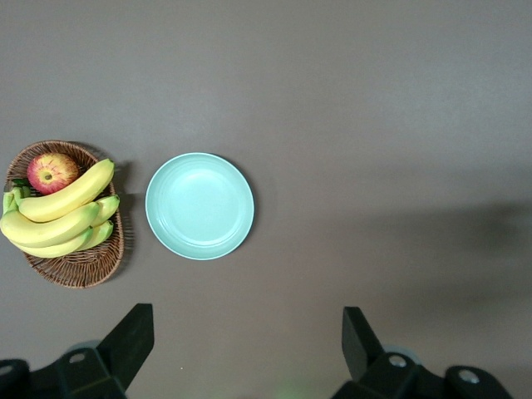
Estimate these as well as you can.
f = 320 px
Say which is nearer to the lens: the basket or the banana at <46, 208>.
banana
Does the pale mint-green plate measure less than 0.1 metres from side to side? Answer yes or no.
no
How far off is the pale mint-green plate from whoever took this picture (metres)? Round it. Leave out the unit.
0.60
